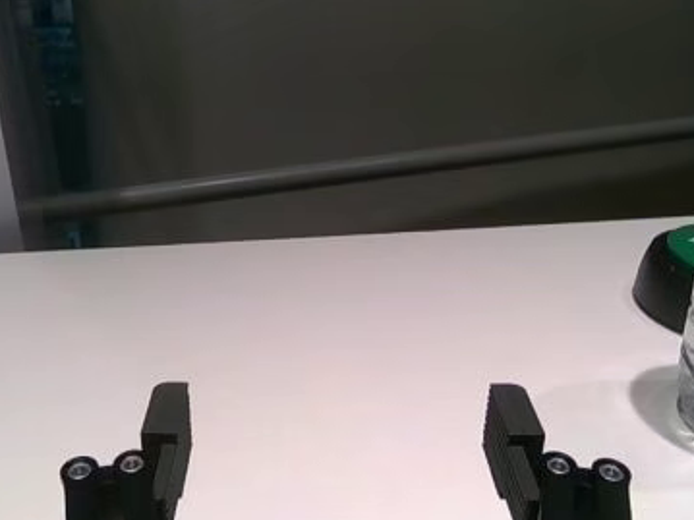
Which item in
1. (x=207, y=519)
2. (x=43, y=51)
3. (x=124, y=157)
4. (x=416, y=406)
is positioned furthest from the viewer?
(x=124, y=157)

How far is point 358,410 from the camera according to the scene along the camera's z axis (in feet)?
1.03

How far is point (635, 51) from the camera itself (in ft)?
2.90

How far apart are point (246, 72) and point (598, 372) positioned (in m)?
0.55

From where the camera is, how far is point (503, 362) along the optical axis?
0.34 m

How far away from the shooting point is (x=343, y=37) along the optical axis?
78.7 centimetres

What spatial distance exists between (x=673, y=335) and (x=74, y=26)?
0.60m

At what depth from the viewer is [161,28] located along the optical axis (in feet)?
2.41

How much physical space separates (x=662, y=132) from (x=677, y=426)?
55.8 centimetres

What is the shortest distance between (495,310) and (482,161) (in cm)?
36.0

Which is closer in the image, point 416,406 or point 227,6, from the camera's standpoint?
point 416,406

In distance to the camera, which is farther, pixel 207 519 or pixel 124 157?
pixel 124 157

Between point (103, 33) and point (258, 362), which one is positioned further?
point (103, 33)

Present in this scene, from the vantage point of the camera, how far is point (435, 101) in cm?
84.7

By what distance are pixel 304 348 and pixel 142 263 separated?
0.432 ft

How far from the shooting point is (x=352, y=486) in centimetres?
27.4

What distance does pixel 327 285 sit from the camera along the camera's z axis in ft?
1.34

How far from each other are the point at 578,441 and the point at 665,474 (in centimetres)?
3.1

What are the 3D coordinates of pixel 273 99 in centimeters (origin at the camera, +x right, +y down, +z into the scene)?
(-7.9, -17.2, 79.6)

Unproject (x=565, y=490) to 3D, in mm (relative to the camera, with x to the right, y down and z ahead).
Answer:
(39, 41, 141)

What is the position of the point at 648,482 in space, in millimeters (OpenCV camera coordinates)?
(105, 77, 277)

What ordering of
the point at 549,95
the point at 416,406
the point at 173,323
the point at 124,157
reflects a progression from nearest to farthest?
the point at 416,406 → the point at 173,323 → the point at 124,157 → the point at 549,95

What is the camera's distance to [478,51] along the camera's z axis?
0.83 metres
